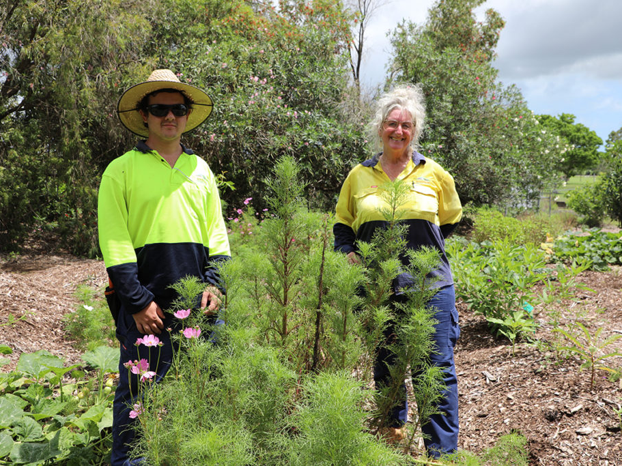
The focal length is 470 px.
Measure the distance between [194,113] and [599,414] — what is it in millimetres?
2830

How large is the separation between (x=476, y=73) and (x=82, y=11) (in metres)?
8.53

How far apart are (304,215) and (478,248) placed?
16.5ft

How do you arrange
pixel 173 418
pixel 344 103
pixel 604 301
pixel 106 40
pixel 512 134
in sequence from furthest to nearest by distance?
pixel 512 134, pixel 344 103, pixel 106 40, pixel 604 301, pixel 173 418

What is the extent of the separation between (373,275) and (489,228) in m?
6.16

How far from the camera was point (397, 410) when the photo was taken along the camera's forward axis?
228 centimetres

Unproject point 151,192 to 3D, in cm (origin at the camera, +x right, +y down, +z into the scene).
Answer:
(-68, -17, 204)

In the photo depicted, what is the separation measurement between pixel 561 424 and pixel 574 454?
9.4 inches

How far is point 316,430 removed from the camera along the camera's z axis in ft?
4.58

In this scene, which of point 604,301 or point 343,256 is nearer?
point 343,256

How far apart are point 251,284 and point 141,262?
0.48 m

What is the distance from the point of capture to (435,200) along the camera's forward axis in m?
2.41

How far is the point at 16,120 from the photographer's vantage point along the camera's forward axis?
26.3 feet

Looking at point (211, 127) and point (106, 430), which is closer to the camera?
point (106, 430)

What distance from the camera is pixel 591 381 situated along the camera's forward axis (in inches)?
114

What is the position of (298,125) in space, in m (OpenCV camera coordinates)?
(-0.22, -1.91, 8.40)

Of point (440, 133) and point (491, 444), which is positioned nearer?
point (491, 444)

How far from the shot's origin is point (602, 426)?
260 cm

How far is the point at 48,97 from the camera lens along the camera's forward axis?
7916 millimetres

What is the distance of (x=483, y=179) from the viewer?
11.2 metres

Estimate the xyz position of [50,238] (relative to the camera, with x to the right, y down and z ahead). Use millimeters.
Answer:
(-4837, 101, 8923)

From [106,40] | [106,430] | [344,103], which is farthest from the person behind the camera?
[344,103]

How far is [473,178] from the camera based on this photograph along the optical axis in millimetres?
10979
